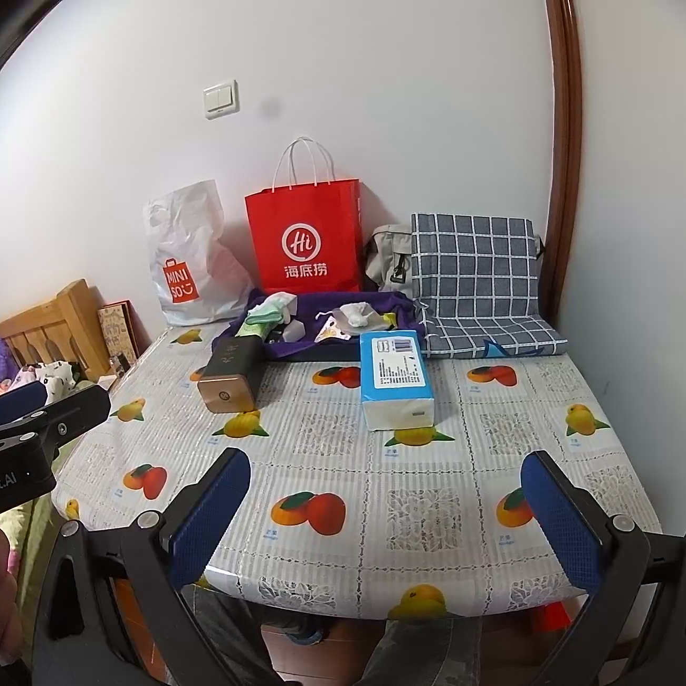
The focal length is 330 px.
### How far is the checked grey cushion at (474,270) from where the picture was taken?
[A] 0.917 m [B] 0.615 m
B

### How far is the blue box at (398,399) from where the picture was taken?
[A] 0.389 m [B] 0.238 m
A

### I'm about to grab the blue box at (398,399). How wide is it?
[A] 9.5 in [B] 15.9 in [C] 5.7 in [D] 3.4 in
D

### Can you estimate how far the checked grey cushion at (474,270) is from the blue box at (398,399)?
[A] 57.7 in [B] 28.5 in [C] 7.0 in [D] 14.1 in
D

